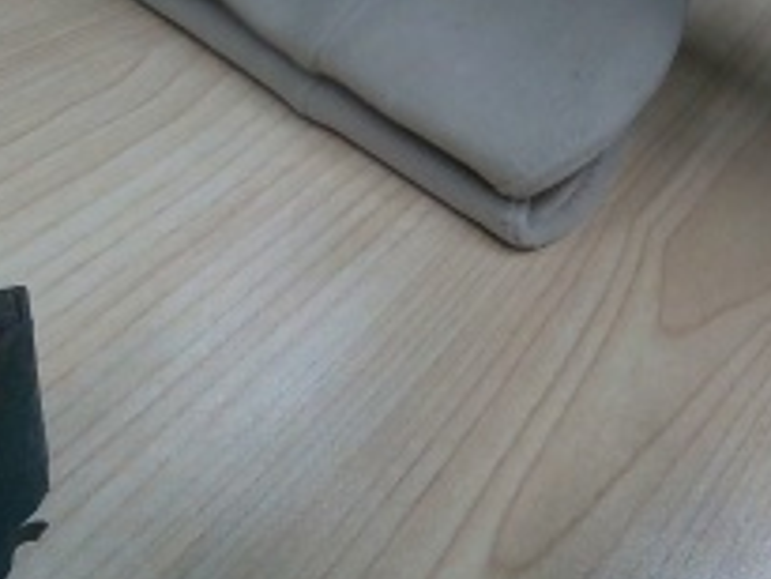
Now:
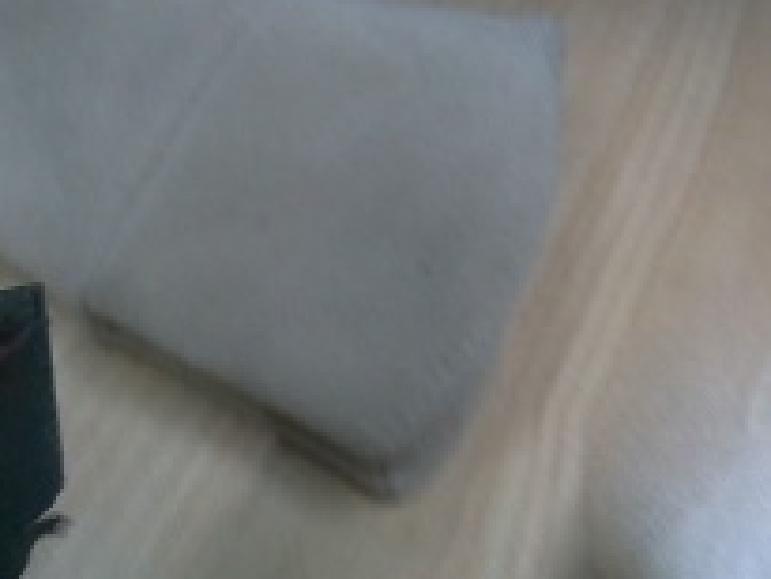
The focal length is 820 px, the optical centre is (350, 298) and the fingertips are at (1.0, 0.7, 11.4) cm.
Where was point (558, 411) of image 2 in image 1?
[646, 228]
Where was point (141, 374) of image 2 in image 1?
[330, 143]
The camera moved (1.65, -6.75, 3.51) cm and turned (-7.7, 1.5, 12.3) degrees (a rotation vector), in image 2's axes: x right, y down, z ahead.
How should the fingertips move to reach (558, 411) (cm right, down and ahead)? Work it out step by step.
In image 1: (646, 228)
Lens distortion: small
With the camera's turn undone = (646, 228) rotated by (7.7, -1.5, -12.3) degrees = (595, 56)
Shift in y = 56 - 411 = -355 px
Pixels from centre = 56 - 298 = -242 px
Depth = (focal length × move down - pixels from centre × move ahead) / shift = (820 × (-6.75) - (-242) × 3.51) / (-355) = (-5535 - (-849.42)) / (-355) = -4685.58 / (-355) = 13.2 cm
Right of the camera = (x - centre x) × depth / focal length = (558 - 350) × 13.2 / 820 = 3.3 cm
Down from the camera = (y - centre y) × depth / focal length = (411 - 298) × 13.2 / 820 = 1.8 cm
Offset = (right, down, depth) - fingertips = (3.3, 1.8, 13.2) - (1.0, 0.7, 11.4) = (2.3, 1.1, 1.8) cm
Would closing now pinch that exact spot? maybe
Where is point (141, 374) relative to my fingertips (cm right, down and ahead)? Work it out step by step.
In image 1: (330, 143)
Lens distortion: small
With the camera's turn undone = (330, 143) rotated by (7.7, -1.5, -12.3) degrees = (262, 36)
Shift in y = 36 - 374 = -338 px
Pixels from centre = 36 - 298 = -262 px
Depth = (focal length × move down - pixels from centre × move ahead) / shift = (820 × (-6.75) - (-262) × 3.51) / (-338) = (-5535 - (-919.62)) / (-338) = -4615.38 / (-338) = 13.7 cm
Right of the camera = (x - centre x) × depth / focal length = (141 - 350) × 13.7 / 820 = -3.5 cm
Down from the camera = (y - centre y) × depth / focal length = (374 - 298) × 13.7 / 820 = 1.3 cm
Offset = (right, down, depth) - fingertips = (-3.5, 1.3, 13.7) - (1.0, 0.7, 11.4) = (-4.5, 0.6, 2.3) cm
Would closing now pinch that exact spot? no
